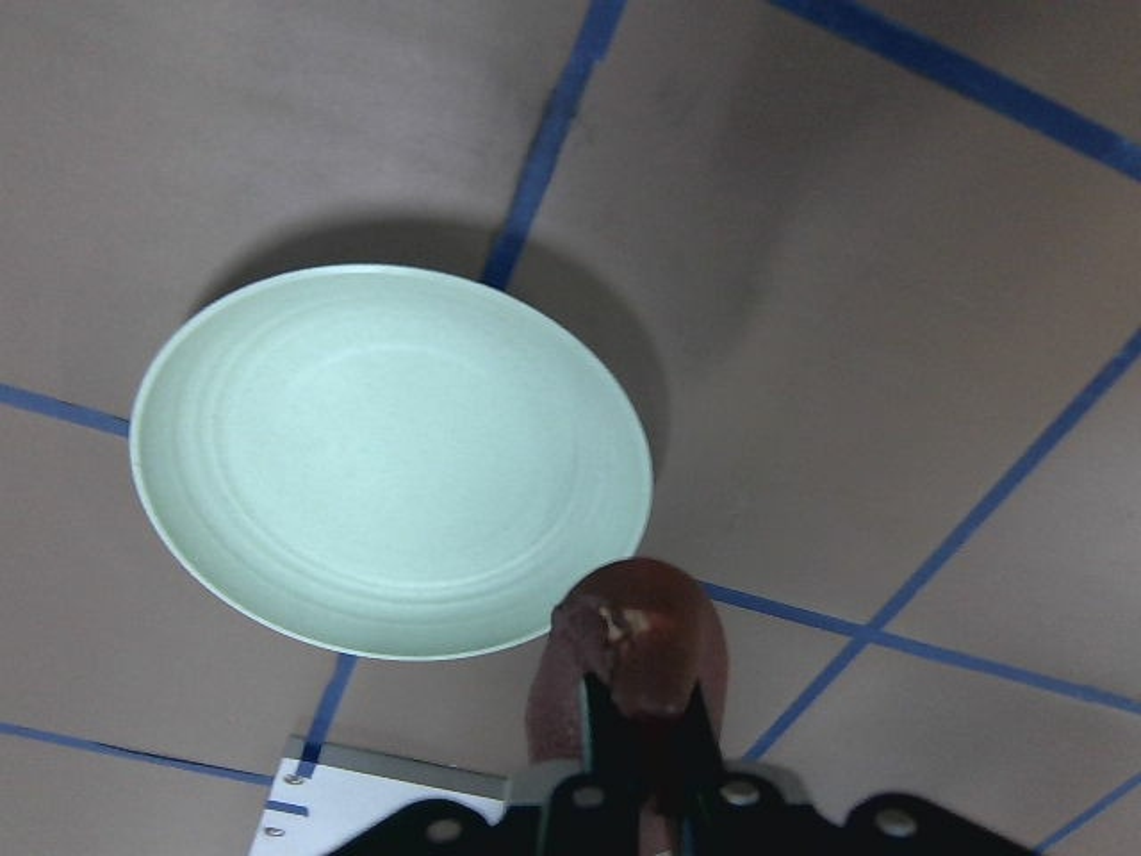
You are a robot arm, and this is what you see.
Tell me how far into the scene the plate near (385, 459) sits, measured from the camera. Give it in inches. 13.6 inches.
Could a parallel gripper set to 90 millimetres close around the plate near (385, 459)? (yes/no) No.
